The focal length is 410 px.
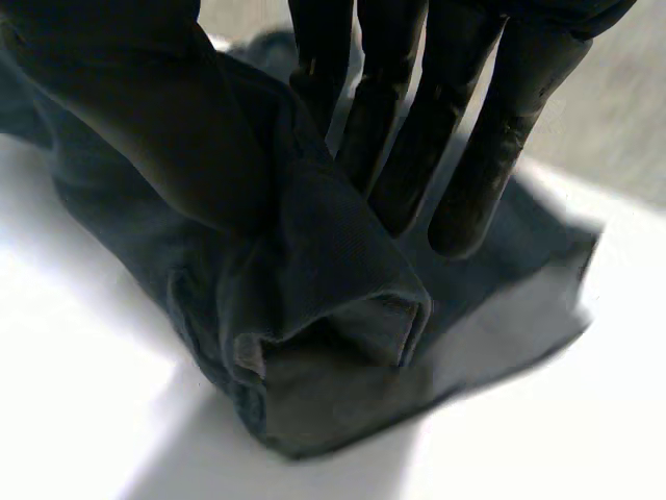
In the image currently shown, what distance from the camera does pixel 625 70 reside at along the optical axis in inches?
22.45

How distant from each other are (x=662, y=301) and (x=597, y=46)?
1.356 feet

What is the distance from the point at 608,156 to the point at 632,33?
0.17m

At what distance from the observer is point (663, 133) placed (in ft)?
1.91

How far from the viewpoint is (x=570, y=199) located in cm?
53.1

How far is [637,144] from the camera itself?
600mm

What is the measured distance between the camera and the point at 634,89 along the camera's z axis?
22.64 inches

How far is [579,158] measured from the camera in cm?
63.7

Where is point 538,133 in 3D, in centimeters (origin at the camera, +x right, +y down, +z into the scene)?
(33.1, -17.8, 64.4)

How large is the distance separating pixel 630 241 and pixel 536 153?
25.1 cm

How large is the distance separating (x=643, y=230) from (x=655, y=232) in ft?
0.07

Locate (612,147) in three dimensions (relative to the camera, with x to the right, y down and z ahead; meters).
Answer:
(0.428, -0.150, 0.614)

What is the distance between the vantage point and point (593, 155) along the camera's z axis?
62.8cm

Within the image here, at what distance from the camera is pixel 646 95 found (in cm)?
57.3

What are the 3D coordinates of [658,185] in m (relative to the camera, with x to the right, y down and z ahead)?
(0.496, -0.092, 0.612)

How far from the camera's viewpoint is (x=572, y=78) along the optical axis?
59.7cm
